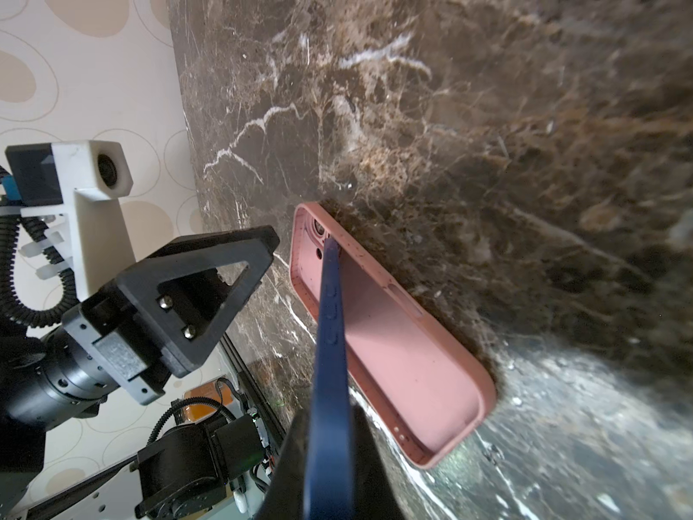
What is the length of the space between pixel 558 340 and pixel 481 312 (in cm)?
2.6

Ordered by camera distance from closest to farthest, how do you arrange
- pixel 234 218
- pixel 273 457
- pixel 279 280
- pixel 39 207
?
1. pixel 39 207
2. pixel 279 280
3. pixel 234 218
4. pixel 273 457

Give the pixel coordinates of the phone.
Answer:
(328,324)

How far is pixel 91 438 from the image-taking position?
1.853 ft

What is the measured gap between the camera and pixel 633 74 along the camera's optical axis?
7.4 cm

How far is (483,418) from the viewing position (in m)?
0.117

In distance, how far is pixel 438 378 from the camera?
0.455 feet

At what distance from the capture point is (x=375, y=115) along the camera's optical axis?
0.140 m

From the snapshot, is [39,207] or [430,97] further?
[39,207]

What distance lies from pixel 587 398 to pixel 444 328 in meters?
0.050

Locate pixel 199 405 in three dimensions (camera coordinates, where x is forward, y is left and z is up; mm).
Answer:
(451, 235, -216)

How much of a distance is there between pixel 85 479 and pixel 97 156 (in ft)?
2.472

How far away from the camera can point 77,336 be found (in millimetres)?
143

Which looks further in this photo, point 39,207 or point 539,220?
point 39,207

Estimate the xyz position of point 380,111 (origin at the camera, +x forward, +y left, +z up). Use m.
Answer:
(0.137, -0.016, 0.065)

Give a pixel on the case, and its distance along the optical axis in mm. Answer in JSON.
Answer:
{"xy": [402, 351], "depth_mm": 156}

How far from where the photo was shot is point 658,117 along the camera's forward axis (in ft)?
0.236

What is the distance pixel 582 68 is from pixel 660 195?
3.6 cm

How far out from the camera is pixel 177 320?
16.3cm
